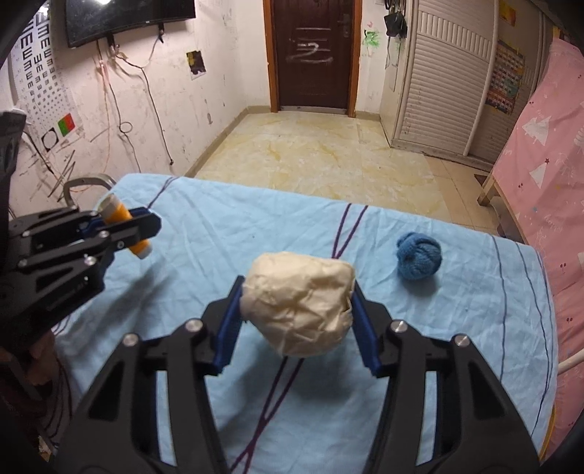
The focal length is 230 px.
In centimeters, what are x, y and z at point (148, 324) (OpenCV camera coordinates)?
(-10.9, 7.0, 13.0)

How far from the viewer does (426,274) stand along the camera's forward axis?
0.452ft

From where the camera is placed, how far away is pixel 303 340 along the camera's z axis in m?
0.086

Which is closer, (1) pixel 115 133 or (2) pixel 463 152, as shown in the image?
(1) pixel 115 133

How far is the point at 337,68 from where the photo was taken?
5.815ft

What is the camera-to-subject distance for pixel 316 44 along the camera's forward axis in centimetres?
161.2

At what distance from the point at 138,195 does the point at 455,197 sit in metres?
1.724

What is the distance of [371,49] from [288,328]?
7.672ft

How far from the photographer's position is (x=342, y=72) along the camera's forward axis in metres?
1.793

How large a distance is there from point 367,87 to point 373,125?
418 millimetres

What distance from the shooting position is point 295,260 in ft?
0.331

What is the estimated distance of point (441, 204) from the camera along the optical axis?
1.260m

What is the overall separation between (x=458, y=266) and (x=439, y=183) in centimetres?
160.5

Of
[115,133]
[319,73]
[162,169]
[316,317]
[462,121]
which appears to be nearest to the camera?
[316,317]

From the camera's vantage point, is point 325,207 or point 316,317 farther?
point 325,207

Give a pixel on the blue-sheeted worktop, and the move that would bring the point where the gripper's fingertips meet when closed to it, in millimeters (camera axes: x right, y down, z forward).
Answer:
[456,328], offset (117, 36, -8)

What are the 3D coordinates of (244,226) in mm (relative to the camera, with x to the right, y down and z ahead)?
(-43, -3, 187)

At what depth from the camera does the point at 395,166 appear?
4.970 ft
